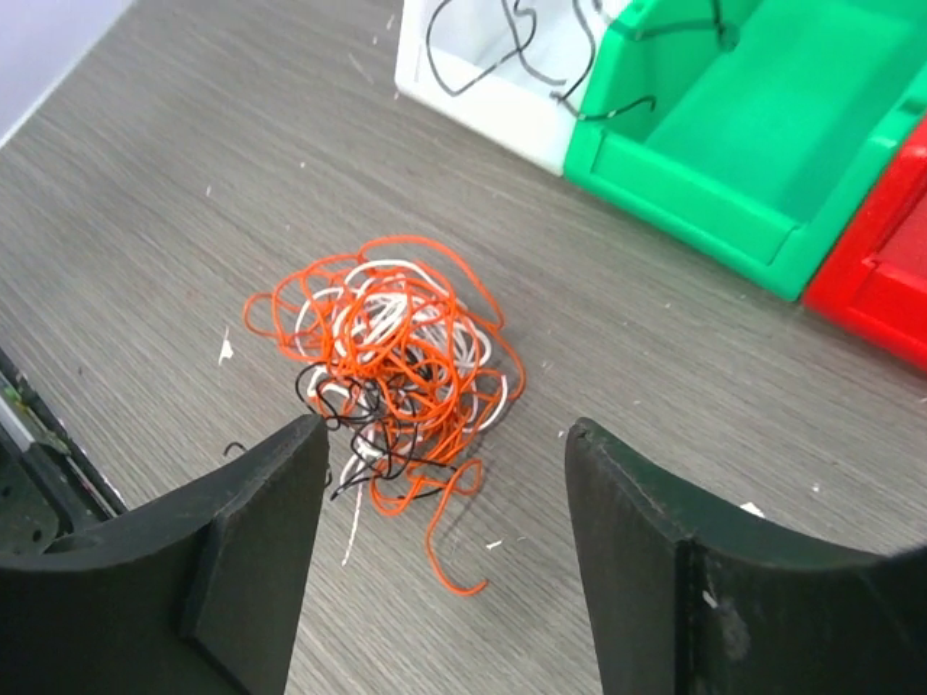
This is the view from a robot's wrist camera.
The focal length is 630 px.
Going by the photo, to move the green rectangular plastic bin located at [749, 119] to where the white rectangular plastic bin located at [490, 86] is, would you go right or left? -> left
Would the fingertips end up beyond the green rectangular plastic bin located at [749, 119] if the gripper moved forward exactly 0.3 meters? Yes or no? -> yes
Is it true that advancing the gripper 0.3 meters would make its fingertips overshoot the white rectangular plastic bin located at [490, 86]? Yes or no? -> yes
